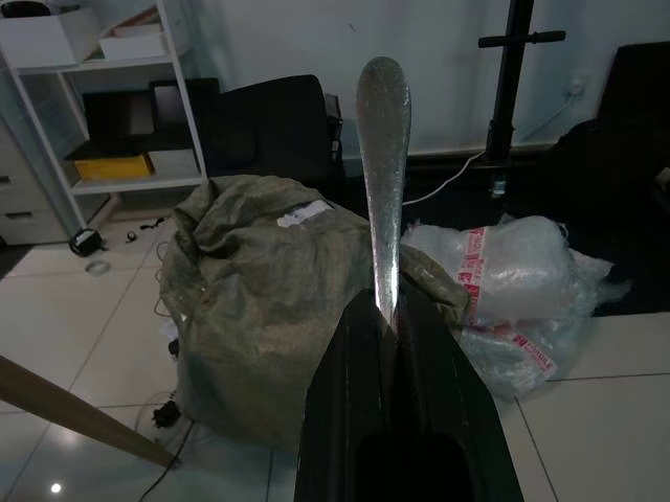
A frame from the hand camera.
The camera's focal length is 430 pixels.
1. Using depth, how far is the spot at (94, 261) from the shiny silver metal spoon at (384, 157)? Give it in inches.
63.8
2. Looking at this photo, what's the depth of the shiny silver metal spoon at (384, 157)? Give it in inches.
4.2
3. Is the spot at (169, 347) less than 60 inches away from where the picture was taken? Return a boolean.
True
